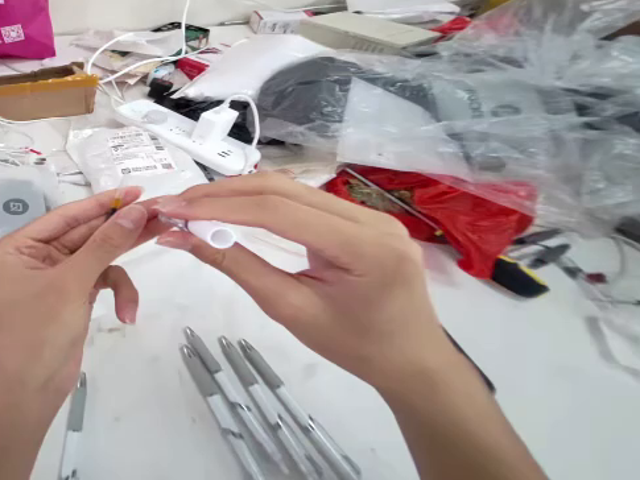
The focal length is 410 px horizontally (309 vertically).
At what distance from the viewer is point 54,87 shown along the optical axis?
482mm

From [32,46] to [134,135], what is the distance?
404mm

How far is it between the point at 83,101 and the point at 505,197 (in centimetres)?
55.1

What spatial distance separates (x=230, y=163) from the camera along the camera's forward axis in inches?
22.50

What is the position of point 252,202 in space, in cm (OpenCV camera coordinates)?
(-2.4, -1.9, 18.8)

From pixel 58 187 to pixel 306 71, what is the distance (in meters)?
0.413

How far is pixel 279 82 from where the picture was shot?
59.8 centimetres

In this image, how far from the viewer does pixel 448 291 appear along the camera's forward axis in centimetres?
61.9

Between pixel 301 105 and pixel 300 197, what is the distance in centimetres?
43.2

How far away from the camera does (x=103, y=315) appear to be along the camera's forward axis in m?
0.410

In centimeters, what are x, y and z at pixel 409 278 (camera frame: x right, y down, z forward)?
(3.0, 1.8, 20.9)

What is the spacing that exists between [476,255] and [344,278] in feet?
1.263

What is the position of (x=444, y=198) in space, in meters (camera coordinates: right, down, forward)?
(0.130, -0.067, 0.600)

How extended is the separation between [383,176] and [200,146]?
9.33 inches

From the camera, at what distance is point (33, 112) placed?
0.513 m

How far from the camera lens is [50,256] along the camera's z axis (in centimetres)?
22.1

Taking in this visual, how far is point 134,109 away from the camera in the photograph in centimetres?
55.3

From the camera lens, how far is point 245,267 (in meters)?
0.213
